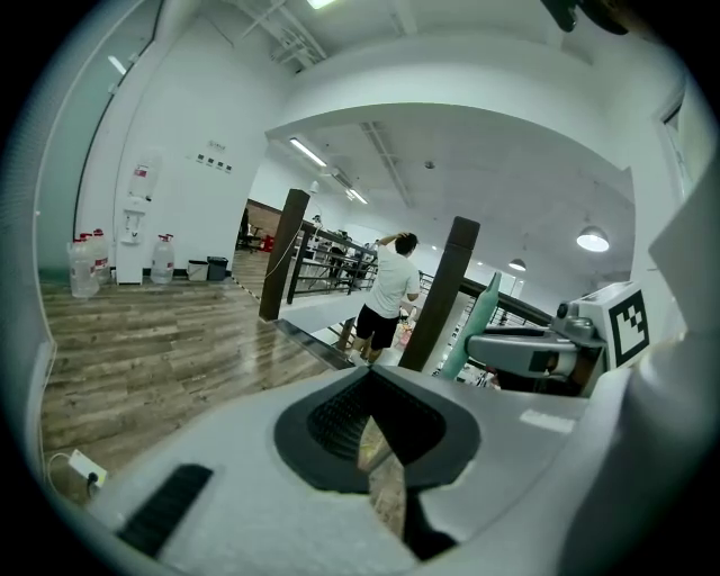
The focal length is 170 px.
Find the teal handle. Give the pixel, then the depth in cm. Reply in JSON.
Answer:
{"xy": [483, 321], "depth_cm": 15.0}

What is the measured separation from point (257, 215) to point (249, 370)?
16.525 feet

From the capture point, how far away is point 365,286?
13.512 ft

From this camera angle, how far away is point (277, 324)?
5.180ft

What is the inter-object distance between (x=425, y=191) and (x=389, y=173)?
131.9cm

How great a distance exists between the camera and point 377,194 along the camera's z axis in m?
6.18

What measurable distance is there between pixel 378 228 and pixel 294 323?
18.279 feet

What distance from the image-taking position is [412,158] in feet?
11.24

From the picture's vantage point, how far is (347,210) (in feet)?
23.39

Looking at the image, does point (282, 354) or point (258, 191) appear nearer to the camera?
point (282, 354)

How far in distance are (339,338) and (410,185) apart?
482.9 cm

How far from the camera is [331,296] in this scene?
2700 mm

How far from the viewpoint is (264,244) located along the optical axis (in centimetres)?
495.2

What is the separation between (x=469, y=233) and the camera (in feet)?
2.66

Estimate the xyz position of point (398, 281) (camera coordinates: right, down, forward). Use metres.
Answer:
(0.314, -0.013, 1.625)

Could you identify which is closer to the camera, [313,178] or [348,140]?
[348,140]

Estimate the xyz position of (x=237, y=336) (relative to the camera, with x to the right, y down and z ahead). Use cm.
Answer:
(-105.1, 44.2, 116.1)
